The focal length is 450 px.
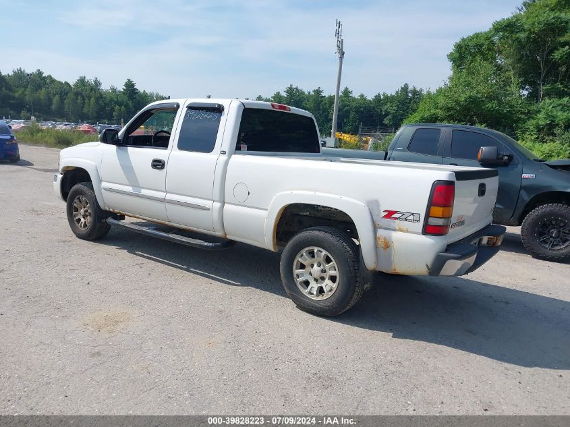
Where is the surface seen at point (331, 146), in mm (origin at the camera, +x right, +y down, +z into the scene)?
(941, -1351, 9156)

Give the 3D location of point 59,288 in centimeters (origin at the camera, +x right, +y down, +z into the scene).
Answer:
(-229, 76, 458)

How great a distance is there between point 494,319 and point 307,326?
1.88 metres

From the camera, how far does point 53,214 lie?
819cm

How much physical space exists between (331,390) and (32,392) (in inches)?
74.9

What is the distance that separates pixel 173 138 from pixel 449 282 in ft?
12.1

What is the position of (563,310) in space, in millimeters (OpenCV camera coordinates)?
(2877, 1003, 4676)

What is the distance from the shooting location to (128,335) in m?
3.66

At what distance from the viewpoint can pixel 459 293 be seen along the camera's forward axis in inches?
199

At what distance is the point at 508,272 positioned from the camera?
5.97 meters

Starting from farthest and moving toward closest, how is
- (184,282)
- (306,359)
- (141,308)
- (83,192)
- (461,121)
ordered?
(461,121) > (83,192) > (184,282) > (141,308) > (306,359)

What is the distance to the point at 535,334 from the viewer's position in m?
4.07

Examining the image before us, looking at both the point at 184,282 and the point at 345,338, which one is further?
the point at 184,282

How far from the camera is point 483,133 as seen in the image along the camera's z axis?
7.22m

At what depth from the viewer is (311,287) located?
4.18 m

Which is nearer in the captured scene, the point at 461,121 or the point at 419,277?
the point at 419,277

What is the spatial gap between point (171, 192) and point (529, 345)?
3844mm

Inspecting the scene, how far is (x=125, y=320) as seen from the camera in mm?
3934

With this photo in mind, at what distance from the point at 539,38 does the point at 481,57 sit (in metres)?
6.02

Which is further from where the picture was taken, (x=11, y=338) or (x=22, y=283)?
(x=22, y=283)

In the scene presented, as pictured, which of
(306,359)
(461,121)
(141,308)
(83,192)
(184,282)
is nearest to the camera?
(306,359)

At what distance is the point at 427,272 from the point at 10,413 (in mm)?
2979

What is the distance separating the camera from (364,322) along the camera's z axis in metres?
4.15
